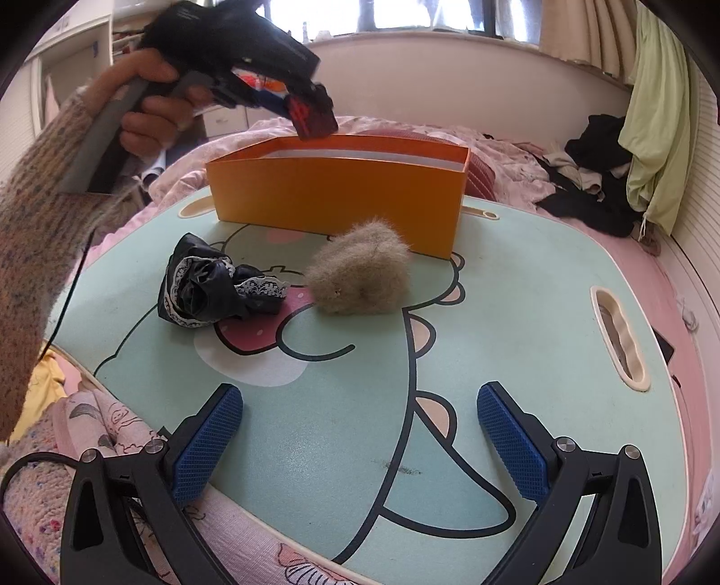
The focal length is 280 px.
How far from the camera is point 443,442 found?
3.99 inches

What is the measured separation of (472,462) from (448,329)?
74mm

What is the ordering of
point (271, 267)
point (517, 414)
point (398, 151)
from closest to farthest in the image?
1. point (517, 414)
2. point (271, 267)
3. point (398, 151)

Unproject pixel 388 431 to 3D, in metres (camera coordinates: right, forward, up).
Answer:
(0.013, 0.106, -0.051)

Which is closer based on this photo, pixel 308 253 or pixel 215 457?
pixel 215 457

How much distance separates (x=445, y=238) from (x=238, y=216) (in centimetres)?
19.6

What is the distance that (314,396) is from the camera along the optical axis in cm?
11.8

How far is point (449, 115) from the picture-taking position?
3.300 ft

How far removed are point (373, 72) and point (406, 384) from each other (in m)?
1.416

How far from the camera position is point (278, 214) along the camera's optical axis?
0.229 meters

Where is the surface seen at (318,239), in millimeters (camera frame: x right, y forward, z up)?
(-31, 220, 56)

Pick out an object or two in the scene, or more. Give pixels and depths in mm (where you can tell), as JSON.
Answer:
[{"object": "tan furry toy", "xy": [360, 275], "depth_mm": 137}, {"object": "black lace cloth", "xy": [212, 284]}, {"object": "mint cartoon table", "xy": [495, 315], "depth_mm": 155}]

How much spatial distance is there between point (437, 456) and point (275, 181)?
0.220 meters

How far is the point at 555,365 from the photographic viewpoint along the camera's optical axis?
0.127 metres

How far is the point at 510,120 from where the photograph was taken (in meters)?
0.885

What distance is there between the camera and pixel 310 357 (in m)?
0.134

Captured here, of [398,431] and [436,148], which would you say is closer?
[398,431]

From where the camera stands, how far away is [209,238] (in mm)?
236
